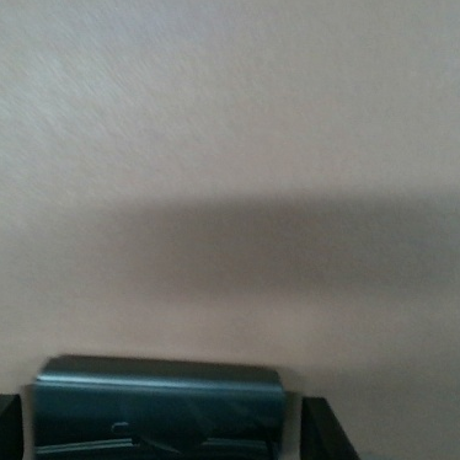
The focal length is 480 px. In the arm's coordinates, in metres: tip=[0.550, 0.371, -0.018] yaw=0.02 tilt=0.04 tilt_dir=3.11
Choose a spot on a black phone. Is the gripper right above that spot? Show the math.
Black phone: pixel (158, 431)
Going straight down, the gripper lands at: (166, 408)
Gap right in the image ~ 0.000 m
Gap up in the image ~ 0.009 m, after correcting for the viewing angle (in raw pixels, the point is below the landing spot)
Image right, in the arm's axes = (cos(yaw), sin(yaw)) = (cos(0.02), sin(0.02)) = (1.000, 0.020)
Image up, in the arm's axes = (-sin(yaw), cos(yaw)) = (-0.020, 1.000)
Move = gap right * image right + gap up * image up = 0.000 * (1.000, 0.020) + 0.009 * (-0.020, 1.000) = (0.000, 0.009) m
Goal = tip + move = (0.550, 0.371) + (0.000, 0.009) = (0.550, 0.380) m
Length of the move = sqrt(0.000**2 + 0.009**2) = 0.009 m
Lined up (within 0.02 m)? 0.009 < 0.02, so yes
